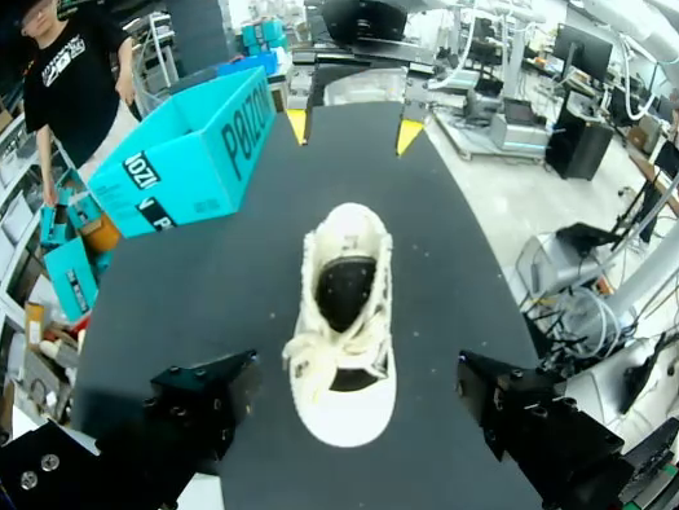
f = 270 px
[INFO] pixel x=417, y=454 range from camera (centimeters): 20
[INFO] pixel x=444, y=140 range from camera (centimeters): 189
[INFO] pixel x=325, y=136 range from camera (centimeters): 56
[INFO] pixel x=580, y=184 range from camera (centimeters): 155
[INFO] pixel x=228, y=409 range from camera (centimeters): 7
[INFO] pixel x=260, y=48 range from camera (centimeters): 146
